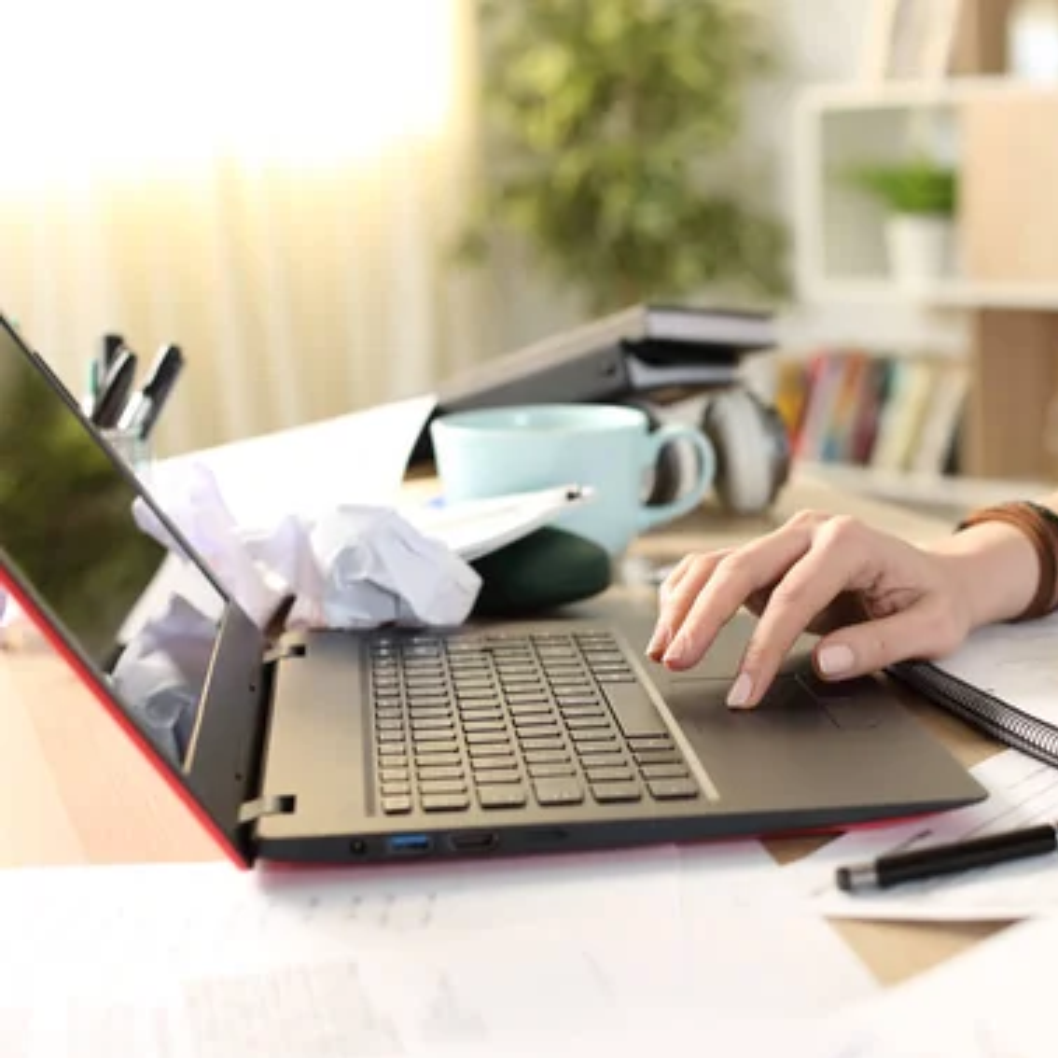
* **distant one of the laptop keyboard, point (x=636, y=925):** The laptop keyboard
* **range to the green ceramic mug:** 1448 mm
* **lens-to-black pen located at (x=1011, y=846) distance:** 999 mm
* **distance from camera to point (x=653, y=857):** 1018 mm
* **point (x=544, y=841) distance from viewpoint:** 1003 mm
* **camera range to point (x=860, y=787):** 1037 mm
